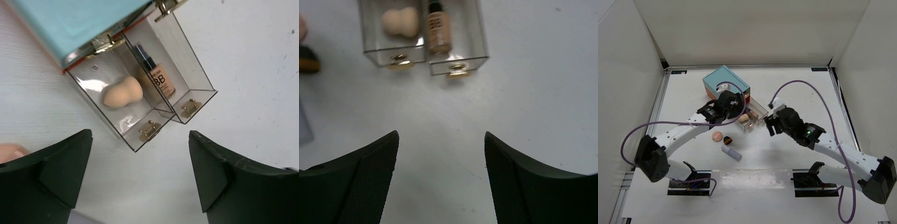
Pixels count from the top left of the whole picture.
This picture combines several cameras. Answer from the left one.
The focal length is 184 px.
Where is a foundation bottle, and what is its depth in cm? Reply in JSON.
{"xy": [159, 75], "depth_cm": 27.2}
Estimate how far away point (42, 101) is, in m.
0.249
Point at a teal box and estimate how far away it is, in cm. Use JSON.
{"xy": [70, 23], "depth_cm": 12.1}
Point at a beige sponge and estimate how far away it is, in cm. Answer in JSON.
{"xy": [122, 92], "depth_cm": 26.0}
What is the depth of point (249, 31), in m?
0.393
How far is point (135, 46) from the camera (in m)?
0.266
